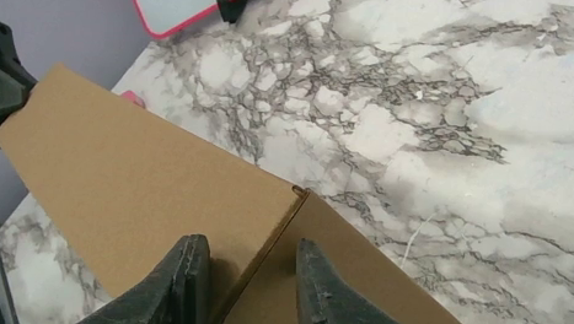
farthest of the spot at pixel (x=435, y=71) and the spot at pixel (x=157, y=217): The spot at pixel (x=435, y=71).
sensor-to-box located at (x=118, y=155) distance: 8.5 inches.
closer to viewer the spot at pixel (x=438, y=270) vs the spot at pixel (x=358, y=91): The spot at pixel (x=438, y=270).
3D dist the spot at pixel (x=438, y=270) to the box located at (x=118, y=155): 7.6 inches.
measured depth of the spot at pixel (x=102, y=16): 29.2 inches.
